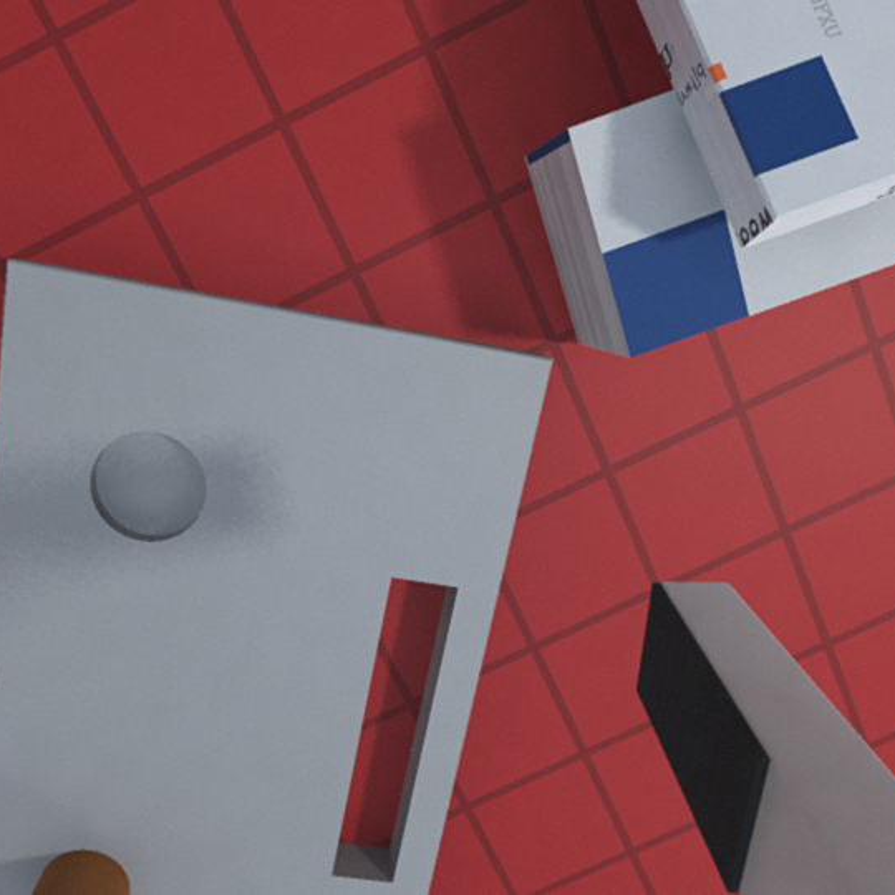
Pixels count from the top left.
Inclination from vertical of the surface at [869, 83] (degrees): 71
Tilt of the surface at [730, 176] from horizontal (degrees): 90
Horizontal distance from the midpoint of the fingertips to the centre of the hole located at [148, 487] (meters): 0.03
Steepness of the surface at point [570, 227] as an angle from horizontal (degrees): 90
